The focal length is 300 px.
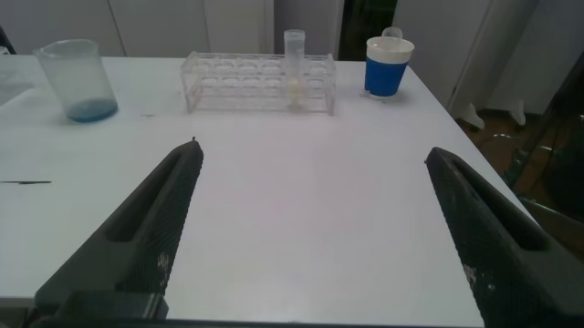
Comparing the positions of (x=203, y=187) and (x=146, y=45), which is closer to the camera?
(x=203, y=187)

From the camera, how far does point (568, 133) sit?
1398 mm

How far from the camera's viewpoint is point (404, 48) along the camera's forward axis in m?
0.488

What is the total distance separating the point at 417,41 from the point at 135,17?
132.0 centimetres

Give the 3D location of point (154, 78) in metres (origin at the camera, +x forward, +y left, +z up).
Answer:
(0.585, 0.268, 0.176)

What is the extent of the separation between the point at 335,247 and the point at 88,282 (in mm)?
249

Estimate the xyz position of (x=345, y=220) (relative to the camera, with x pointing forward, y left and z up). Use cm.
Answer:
(31.7, -5.9, -5.6)

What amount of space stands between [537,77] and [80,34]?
2380 mm

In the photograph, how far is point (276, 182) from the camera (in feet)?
1.177

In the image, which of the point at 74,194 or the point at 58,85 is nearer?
the point at 74,194

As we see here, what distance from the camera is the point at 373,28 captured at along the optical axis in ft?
8.120

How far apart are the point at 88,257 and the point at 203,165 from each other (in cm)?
31.7

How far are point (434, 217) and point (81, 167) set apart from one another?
431 mm

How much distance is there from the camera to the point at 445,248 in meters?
0.290

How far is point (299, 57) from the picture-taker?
45.9 centimetres

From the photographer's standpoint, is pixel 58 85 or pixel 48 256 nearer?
pixel 48 256

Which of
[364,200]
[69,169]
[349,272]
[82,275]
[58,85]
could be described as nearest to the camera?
[82,275]

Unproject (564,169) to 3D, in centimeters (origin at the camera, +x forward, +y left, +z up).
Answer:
(126.8, -118.8, -1.1)

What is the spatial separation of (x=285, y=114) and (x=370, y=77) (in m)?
0.168

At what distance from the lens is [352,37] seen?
2701 millimetres

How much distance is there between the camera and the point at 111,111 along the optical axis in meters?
0.471

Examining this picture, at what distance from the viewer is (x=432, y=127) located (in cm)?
45.9

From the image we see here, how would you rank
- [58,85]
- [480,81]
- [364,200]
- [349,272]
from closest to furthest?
[349,272]
[364,200]
[58,85]
[480,81]
